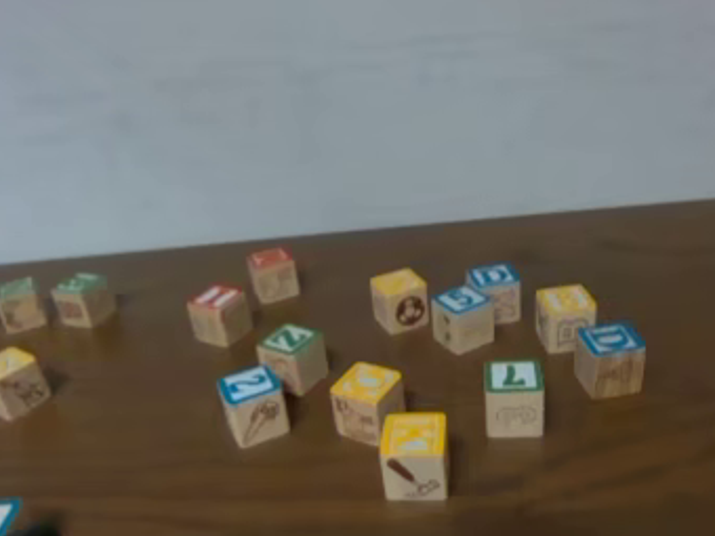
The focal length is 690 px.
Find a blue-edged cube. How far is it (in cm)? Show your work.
Position in the image: (608, 349)
Opposite edges: (609, 324), (609, 396)
Size in the image = 396 - 324 = 72 px
Physical size: about 4.1 cm
Distance = focal length * physical size / size in the image = 690 * 4.1 / 72 = 39.3 cm
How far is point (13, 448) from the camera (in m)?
0.402
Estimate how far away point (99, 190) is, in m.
0.599
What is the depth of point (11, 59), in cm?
54.1
